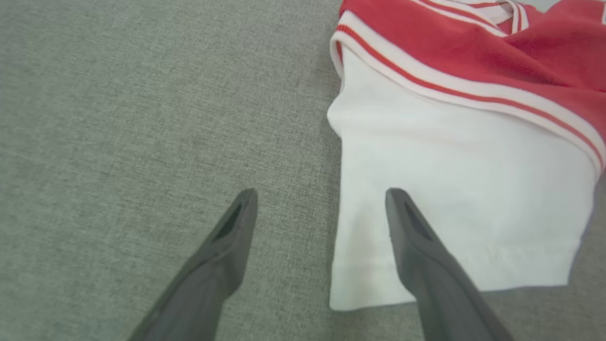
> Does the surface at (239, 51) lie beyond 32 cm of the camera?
no
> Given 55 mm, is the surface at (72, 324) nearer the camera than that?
no
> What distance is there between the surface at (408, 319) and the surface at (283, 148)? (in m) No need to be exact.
about 0.09 m
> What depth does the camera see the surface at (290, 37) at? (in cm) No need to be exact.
about 19 cm
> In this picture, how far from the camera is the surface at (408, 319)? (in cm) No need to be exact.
about 12 cm
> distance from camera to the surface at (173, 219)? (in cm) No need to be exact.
about 12 cm
